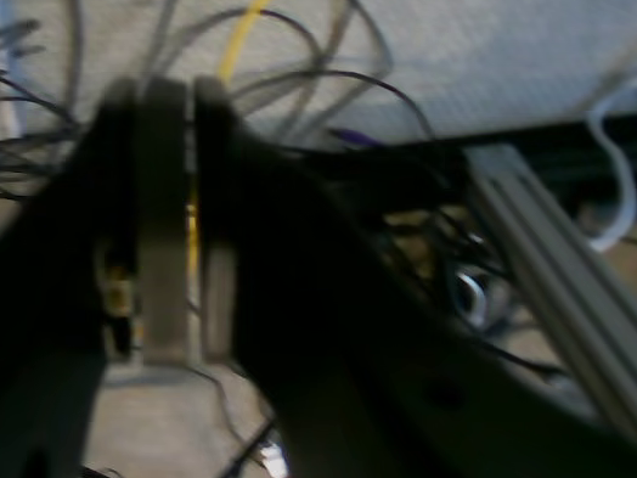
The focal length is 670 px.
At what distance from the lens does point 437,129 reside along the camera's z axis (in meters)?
0.867

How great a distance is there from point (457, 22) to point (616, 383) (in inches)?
15.49

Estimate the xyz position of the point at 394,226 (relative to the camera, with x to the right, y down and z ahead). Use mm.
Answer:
(92, -18, 899)

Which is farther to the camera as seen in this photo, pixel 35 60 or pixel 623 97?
pixel 623 97

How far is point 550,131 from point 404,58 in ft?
0.766

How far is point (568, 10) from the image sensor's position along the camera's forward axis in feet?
2.612

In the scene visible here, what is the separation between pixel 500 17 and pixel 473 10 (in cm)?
3.5

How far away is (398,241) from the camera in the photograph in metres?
0.926

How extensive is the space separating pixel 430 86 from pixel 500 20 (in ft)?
0.340

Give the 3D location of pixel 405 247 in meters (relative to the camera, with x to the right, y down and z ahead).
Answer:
(0.111, 0.009, 0.955)

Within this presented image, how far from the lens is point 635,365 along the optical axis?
65.6 cm

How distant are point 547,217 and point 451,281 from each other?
0.213 meters

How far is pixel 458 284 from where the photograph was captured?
0.990 metres

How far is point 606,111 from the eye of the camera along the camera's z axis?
911mm

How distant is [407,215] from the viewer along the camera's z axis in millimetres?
897

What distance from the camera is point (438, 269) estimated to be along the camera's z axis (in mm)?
983

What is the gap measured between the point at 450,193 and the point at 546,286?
7.24 inches

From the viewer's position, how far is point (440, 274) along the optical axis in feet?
3.250

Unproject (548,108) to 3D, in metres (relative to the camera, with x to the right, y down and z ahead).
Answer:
(0.279, -0.165, 0.889)
